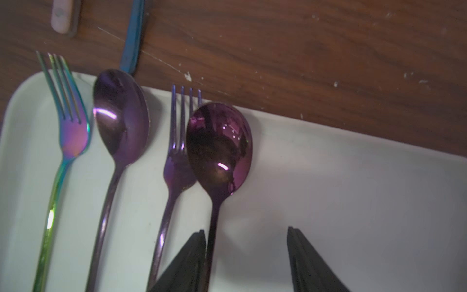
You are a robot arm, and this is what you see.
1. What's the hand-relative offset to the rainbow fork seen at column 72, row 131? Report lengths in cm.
left 11.9 centimeters; up 4.5 centimeters; forward 4.4 centimeters
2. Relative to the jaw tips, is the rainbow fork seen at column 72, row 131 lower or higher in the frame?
higher
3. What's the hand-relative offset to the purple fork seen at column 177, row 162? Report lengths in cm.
left 4.1 centimeters; up 3.2 centimeters; forward 2.8 centimeters
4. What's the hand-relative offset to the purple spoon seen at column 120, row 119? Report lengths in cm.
left 7.4 centimeters; up 5.7 centimeters; forward 3.4 centimeters
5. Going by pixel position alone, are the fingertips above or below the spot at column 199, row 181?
below
